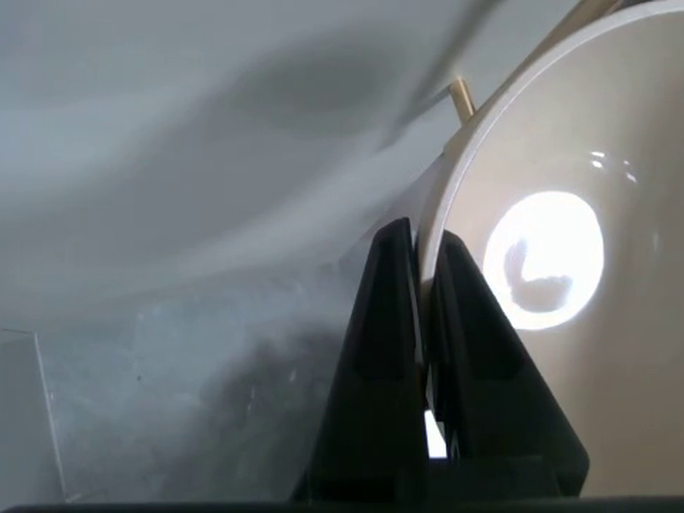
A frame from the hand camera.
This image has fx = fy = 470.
Pixel x=299, y=366 is at a depth of 75.0 centimeters.
Pixel x=204, y=348 sits 71.8 centimeters from the camera.
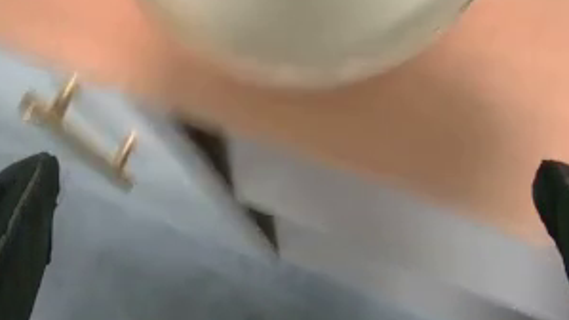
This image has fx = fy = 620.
Pixel x=267, y=29 is at a depth of 23.7 centimeters.
Pixel x=128, y=305 sits 99.5 centimeters from the camera.
